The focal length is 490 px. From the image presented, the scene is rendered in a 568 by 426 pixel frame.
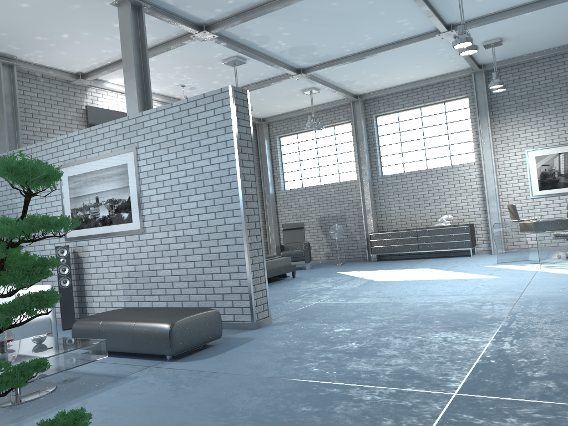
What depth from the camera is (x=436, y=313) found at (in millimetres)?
4890

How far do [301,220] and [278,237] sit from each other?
31.9 inches

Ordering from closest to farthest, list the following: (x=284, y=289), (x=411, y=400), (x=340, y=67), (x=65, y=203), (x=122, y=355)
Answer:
(x=411, y=400) < (x=122, y=355) < (x=65, y=203) < (x=284, y=289) < (x=340, y=67)

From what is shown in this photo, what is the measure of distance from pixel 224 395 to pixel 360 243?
9.41m

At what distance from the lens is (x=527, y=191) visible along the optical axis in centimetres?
1020

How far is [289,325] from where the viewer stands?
4.98 meters

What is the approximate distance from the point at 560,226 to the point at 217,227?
17.6 ft

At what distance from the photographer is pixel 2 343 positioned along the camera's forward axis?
3492mm

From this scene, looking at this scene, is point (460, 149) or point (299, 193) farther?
point (299, 193)

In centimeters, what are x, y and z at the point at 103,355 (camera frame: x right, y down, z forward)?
(-134, 106, 365)

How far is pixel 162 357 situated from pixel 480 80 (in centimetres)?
908

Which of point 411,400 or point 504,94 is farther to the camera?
point 504,94

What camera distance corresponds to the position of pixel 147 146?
5.69 metres

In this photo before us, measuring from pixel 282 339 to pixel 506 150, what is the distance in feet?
26.3

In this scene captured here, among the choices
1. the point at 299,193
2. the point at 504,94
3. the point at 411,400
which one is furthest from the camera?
the point at 299,193

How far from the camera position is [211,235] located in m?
5.22

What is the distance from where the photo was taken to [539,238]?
24.2ft

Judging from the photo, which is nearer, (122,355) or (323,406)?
(323,406)

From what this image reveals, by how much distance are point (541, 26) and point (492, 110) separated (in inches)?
89.6

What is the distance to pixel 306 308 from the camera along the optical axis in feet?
19.5

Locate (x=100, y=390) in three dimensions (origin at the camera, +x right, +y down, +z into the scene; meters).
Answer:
(-1.27, 1.23, 3.40)

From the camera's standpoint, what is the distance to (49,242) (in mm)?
6722

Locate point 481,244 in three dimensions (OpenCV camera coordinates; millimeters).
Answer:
(4289, 694, 10699)
